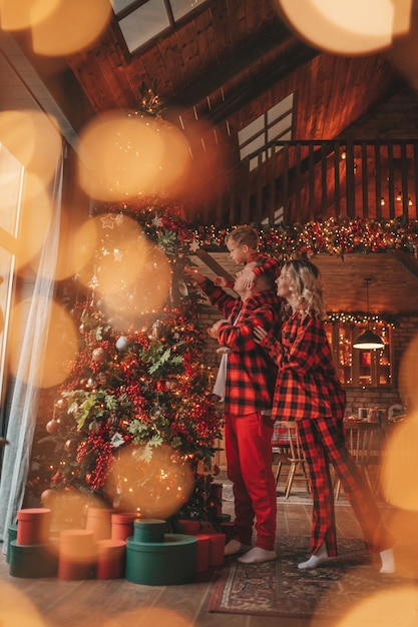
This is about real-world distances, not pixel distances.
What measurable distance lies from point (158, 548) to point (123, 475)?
1.79 feet

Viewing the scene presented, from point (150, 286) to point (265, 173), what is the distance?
5742 mm

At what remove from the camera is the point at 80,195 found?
4062 mm

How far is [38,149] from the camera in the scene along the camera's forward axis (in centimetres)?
380

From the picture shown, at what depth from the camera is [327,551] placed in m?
2.90

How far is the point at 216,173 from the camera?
24.7 feet

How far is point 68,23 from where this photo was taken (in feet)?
11.4

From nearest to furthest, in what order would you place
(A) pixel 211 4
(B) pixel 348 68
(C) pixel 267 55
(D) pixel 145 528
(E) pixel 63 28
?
(D) pixel 145 528 < (E) pixel 63 28 < (A) pixel 211 4 < (C) pixel 267 55 < (B) pixel 348 68

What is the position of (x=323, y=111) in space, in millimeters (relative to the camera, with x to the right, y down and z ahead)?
(1731, -3060, 8758)

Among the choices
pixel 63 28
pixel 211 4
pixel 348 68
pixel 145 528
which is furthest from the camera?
pixel 348 68

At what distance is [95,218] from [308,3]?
419 centimetres

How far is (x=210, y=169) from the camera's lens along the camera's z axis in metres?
7.35

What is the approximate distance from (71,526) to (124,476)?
1.47ft

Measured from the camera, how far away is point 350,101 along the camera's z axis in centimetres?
914

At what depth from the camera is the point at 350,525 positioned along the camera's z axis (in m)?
4.32

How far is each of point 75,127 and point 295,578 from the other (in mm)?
2985

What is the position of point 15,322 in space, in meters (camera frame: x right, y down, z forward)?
(-1.24, 0.05, 3.70)

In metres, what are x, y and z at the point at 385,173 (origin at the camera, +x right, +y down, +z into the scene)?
(3.40, -2.70, 11.15)

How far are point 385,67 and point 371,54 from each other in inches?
41.7

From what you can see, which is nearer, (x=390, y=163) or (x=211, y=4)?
(x=211, y=4)

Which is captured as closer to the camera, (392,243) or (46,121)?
(46,121)

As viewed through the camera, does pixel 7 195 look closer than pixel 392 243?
Yes

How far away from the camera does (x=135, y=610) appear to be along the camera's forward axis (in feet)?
7.06
